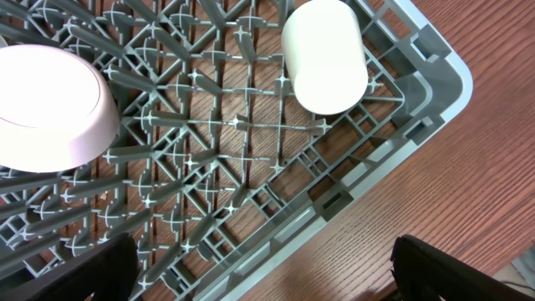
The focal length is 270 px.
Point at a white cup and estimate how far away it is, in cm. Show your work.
Position in the image: (322, 41)
Edge pixels: (286, 64), (362, 48)
Size in the image = √((362 − 286)² + (64 − 48)²) = 78 px
True size ≈ 6.1 cm
Depth = focal length × true size ÷ size in the image = 270 × 6.1 ÷ 78 = 21.1 cm
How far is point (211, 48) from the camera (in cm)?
31.6
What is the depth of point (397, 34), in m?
0.25
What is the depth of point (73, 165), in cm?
25.3
